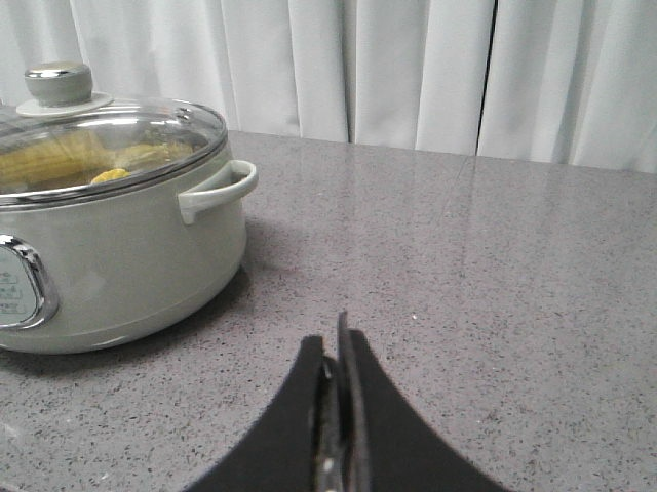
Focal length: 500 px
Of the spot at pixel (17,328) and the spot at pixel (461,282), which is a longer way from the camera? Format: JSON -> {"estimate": "spot at pixel (461,282)"}
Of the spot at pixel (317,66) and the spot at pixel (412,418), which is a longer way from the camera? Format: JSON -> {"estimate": "spot at pixel (317,66)"}
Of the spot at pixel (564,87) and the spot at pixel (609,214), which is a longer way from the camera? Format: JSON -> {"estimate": "spot at pixel (564,87)"}
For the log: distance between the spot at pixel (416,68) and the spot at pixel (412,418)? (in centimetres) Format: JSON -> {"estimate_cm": 71.4}
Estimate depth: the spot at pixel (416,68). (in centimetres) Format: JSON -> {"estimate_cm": 73.0}
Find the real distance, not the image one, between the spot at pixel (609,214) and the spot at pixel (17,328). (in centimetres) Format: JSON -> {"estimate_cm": 58.1}
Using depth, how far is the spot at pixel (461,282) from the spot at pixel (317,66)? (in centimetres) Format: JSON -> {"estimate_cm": 44.6}
